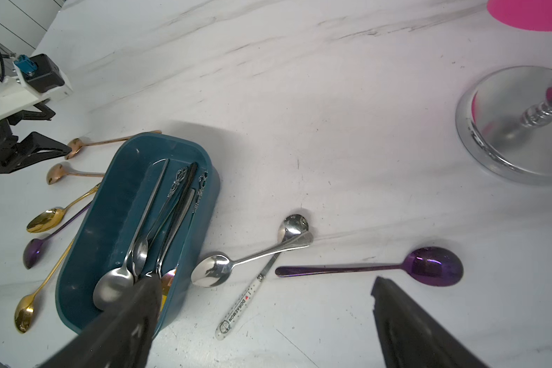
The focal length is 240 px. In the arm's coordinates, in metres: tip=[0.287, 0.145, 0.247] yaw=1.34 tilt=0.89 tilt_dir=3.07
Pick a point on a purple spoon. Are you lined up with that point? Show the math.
Purple spoon: at (433, 264)
Going straight down, the gripper lands at: (300, 275)
Error right in the picture ≈ 0.147 m
Error up in the picture ≈ 0.012 m
Picture right, in the arm's axes = (cos(yaw), sin(yaw)) = (cos(1.34), sin(1.34)) = (0.229, 0.973)
Picture up, in the arm's axes = (-sin(yaw), cos(yaw)) = (-0.973, 0.229)
Move = error right * picture right + error up * picture up = 0.147 * (0.229, 0.973) + 0.012 * (-0.973, 0.229) = (0.022, 0.146) m
Target = tip + move = (0.287, 0.145) + (0.022, 0.146) = (0.309, 0.291) m
Distance to move = sqrt(0.022^2 + 0.146^2) = 0.148 m
Lined up (within 0.02 m)? 0.148 >= 0.02, so no
